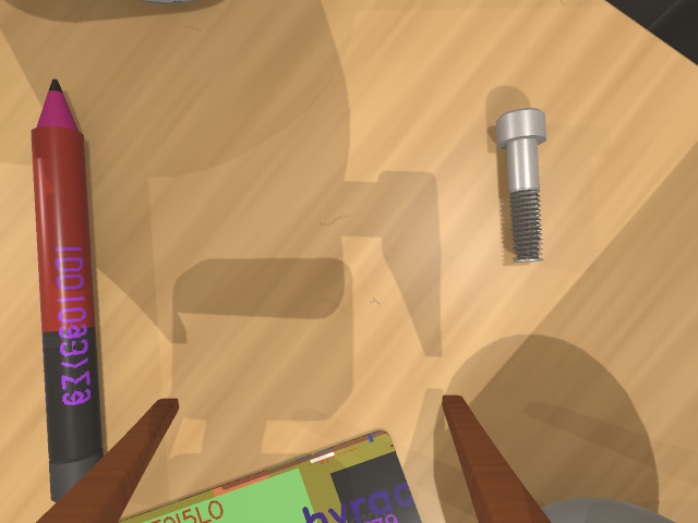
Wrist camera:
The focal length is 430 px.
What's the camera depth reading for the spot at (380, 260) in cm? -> 12.4 cm.
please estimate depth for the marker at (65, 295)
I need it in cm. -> 11.7 cm.
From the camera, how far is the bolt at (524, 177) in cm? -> 11.3 cm.
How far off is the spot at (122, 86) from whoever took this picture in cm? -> 13.1 cm.
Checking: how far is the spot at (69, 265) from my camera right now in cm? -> 11.8 cm.
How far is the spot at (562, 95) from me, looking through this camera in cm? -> 12.3 cm.
